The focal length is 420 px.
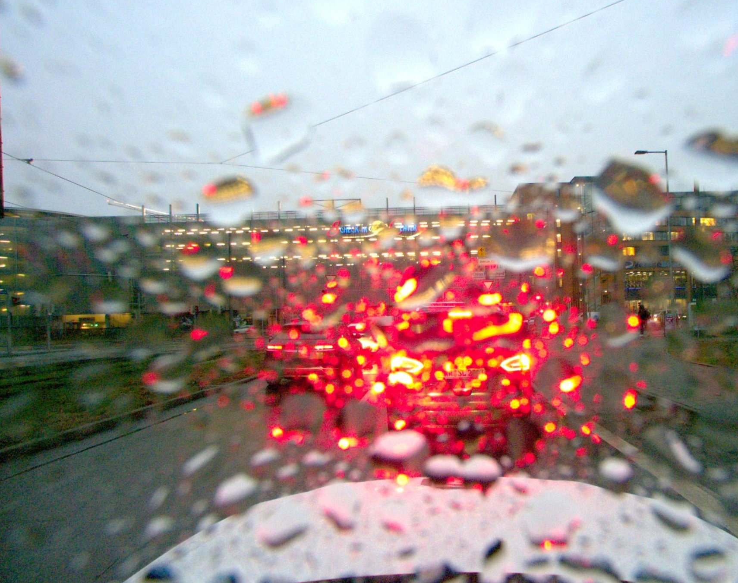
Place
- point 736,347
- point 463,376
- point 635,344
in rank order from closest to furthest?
1. point 463,376
2. point 736,347
3. point 635,344

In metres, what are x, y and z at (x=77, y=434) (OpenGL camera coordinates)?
(-3.86, -1.95, -6.49)

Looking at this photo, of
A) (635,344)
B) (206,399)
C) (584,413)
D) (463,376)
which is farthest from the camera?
(635,344)

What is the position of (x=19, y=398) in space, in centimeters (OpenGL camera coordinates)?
(-690, -220, -995)

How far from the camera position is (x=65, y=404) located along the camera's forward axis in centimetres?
881

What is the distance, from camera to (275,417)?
10.1m

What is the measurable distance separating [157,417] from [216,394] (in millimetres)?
1925

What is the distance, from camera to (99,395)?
9.98m

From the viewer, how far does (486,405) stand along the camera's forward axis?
14.7ft

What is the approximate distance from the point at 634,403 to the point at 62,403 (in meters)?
10.6

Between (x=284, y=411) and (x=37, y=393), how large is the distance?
5.19m

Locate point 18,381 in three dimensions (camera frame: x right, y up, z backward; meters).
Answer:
(-9.28, -2.49, -13.39)

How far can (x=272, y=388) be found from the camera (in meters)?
10.3

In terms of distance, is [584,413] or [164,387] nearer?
[584,413]

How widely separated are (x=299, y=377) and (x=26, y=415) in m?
4.52

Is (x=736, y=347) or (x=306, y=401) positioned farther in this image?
(x=736, y=347)

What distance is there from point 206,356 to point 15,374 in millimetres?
6211

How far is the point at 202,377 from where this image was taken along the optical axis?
39.0ft

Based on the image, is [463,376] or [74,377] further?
[74,377]

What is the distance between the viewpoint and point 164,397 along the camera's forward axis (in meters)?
8.94

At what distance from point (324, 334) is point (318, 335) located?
0.50ft

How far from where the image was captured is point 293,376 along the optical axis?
10.3m

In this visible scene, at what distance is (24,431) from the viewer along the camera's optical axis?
6570 millimetres
